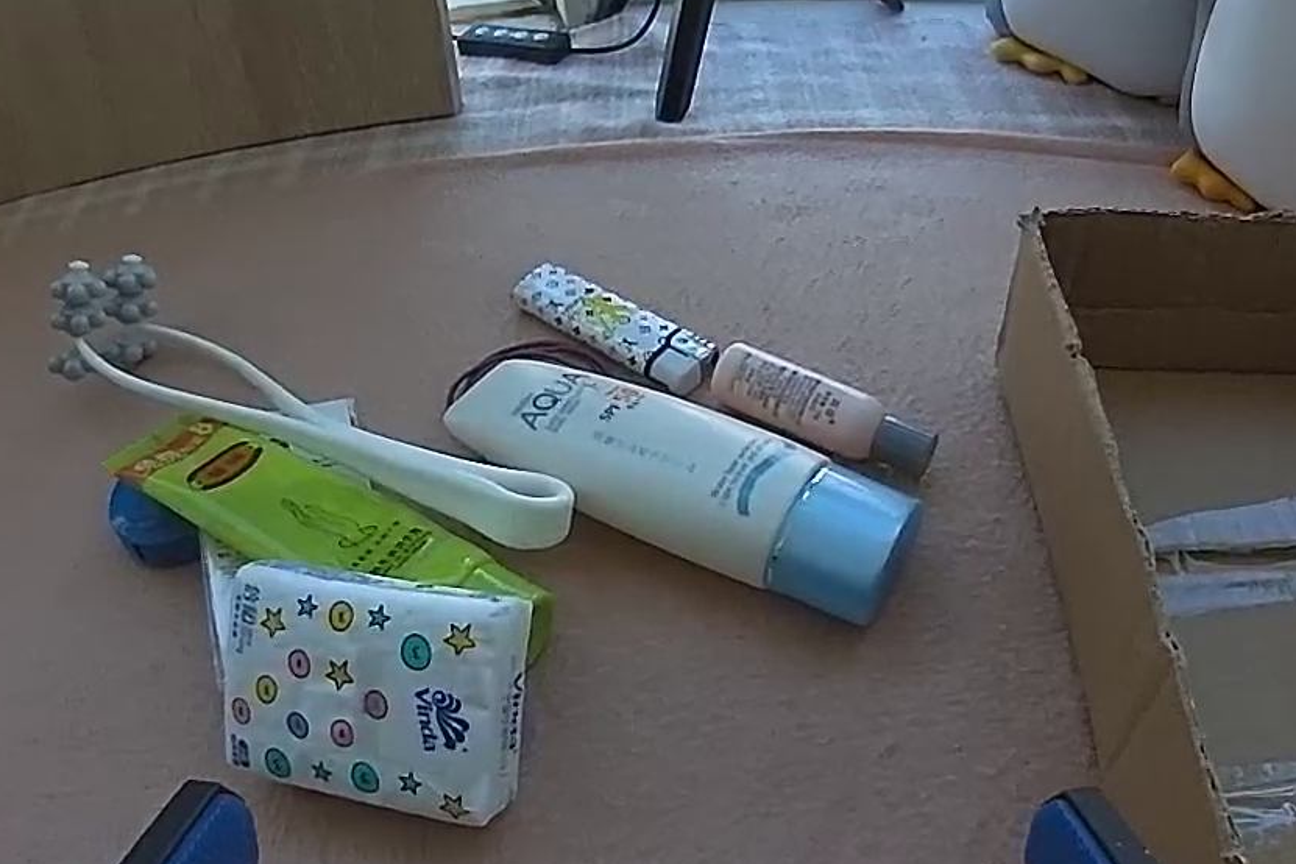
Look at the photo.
Suppose I rotate this shot 90° clockwise to make it portrait. Will the blue cap at pixel <844, 538> sit lower or higher in the frame than the green packet at pixel <272, 502>?

lower

Which of the two gets the smaller horizontal pixel coordinate, the green packet at pixel <272, 502> or the blue cap at pixel <844, 538>?

the green packet

Suppose the wrist-camera picture is spun 180 degrees. Of the small pink bottle at pixel <757, 384> or the blue cap at pixel <844, 538>, which ends up closer to the image's top?

the blue cap

